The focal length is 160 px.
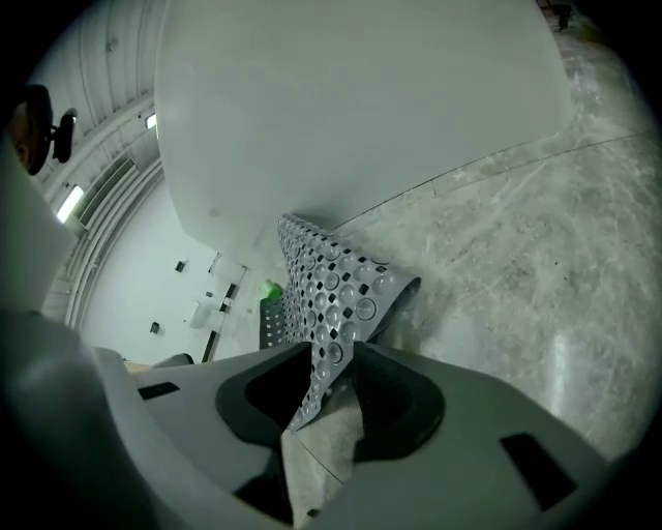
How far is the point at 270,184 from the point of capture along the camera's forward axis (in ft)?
1.074

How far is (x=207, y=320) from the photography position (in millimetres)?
1786

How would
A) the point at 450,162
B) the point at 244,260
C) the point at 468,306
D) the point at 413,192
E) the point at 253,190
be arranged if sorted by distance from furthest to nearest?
the point at 244,260 > the point at 253,190 > the point at 413,192 > the point at 450,162 > the point at 468,306

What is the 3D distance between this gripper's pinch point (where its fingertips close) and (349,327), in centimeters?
4.4

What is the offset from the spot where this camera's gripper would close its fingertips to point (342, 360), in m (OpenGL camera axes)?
(0.017, -0.035, -0.028)

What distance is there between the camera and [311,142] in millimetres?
223

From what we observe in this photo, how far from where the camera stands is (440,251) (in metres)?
0.168

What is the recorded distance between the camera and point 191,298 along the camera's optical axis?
6.973ft

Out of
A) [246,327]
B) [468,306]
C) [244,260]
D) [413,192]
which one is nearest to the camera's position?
[468,306]

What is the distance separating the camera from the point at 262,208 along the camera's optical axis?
41.2 centimetres

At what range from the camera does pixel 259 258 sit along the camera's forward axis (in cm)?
77.5

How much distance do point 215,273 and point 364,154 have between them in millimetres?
2583

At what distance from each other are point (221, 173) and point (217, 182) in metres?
0.048

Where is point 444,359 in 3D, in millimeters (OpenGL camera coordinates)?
(104, -86, -115)

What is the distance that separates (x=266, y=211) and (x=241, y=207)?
91mm

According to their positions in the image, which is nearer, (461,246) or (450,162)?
(461,246)

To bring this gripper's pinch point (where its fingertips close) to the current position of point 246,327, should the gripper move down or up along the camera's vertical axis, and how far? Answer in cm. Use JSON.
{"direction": "down", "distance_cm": 24.9}

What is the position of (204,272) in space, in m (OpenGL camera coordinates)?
(-2.281, -0.104, -2.340)

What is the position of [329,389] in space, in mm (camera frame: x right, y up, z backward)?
(-3, -130, -142)

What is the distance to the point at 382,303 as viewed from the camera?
131 mm

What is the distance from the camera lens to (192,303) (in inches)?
73.98

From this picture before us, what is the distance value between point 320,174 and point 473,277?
0.970 ft

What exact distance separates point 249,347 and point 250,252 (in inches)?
17.50

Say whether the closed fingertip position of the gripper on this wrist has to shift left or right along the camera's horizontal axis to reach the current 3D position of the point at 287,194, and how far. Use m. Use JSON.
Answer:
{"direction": "left", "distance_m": 0.101}

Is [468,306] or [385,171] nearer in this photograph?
[468,306]

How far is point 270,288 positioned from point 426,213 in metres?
0.477
